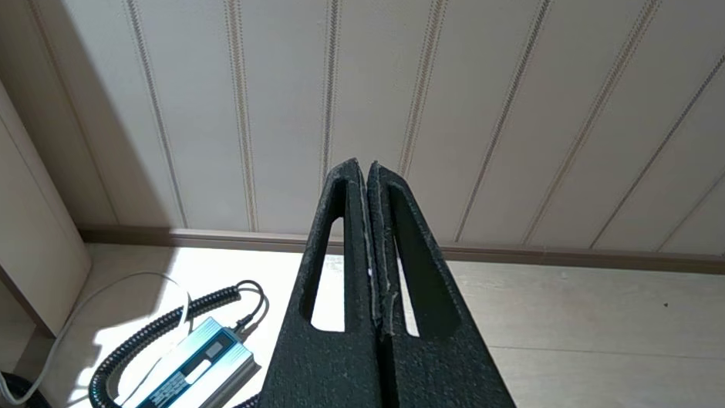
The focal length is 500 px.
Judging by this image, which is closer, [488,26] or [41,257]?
[488,26]

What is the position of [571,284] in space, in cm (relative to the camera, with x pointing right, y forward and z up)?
(28.3, 70.3, -10.9)

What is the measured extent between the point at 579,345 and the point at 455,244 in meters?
0.20

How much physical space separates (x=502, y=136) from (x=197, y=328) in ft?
1.32

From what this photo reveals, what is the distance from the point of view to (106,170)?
588 millimetres

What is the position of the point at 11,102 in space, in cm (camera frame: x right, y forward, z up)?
(-35.5, 47.0, 10.3)

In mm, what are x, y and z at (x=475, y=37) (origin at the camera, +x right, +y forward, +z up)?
(103, 466, 154)

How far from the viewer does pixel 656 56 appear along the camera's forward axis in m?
0.49

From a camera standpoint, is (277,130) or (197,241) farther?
(197,241)

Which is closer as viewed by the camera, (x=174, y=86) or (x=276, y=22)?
(x=276, y=22)

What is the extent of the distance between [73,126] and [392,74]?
1.179ft

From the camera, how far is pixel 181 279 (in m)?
0.63

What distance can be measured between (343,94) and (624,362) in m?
0.47

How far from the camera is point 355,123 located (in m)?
0.54

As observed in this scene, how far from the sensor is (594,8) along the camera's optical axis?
449 millimetres

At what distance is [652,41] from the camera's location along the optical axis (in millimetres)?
476

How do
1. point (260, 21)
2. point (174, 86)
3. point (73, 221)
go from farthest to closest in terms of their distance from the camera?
point (73, 221) > point (174, 86) > point (260, 21)

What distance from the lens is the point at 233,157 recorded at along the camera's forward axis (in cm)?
57.8

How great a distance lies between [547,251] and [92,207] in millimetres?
630

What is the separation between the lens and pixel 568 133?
559 millimetres

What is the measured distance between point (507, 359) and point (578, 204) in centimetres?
21.4

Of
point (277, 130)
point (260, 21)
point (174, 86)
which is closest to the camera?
point (260, 21)

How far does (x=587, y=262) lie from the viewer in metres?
0.73
